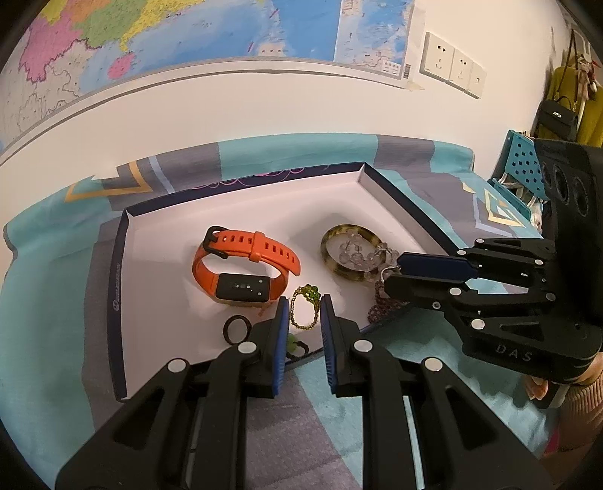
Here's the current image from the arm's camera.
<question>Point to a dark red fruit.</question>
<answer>Not in the image.</answer>
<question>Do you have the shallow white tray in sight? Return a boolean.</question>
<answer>True</answer>
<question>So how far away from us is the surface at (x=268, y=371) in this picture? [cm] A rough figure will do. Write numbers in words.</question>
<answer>Seven centimetres.</answer>
